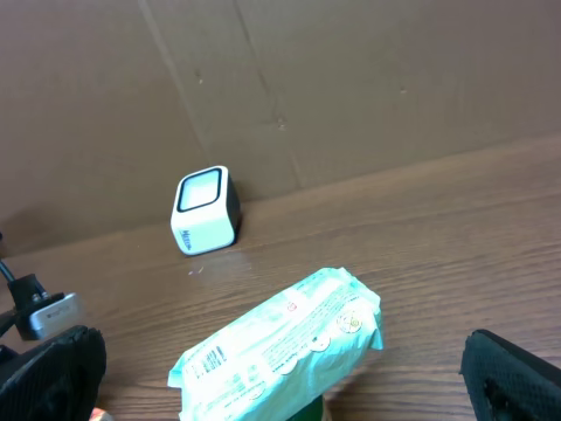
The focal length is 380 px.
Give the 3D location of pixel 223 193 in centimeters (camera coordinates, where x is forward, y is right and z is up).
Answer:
(55.8, -8.3, 2.5)

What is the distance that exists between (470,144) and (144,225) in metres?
0.61

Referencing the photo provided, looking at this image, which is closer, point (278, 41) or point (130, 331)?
point (130, 331)

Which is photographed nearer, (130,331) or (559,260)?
(559,260)

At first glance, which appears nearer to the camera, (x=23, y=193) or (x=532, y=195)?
(x=532, y=195)

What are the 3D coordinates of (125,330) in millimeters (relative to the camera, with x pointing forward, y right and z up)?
(460, -188, -145)

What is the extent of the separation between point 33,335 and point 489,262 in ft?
1.31

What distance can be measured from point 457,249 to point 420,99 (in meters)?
0.26

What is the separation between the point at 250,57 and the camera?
1.851 ft

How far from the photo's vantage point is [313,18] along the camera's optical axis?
0.52 meters

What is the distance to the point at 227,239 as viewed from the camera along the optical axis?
1.804 ft

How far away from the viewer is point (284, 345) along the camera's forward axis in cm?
20.4

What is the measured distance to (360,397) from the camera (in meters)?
0.28

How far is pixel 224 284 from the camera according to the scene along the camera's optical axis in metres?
0.47

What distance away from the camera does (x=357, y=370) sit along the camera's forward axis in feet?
0.98

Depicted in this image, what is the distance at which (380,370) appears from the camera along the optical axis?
292 mm

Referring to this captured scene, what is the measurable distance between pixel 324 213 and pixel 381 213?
0.09m
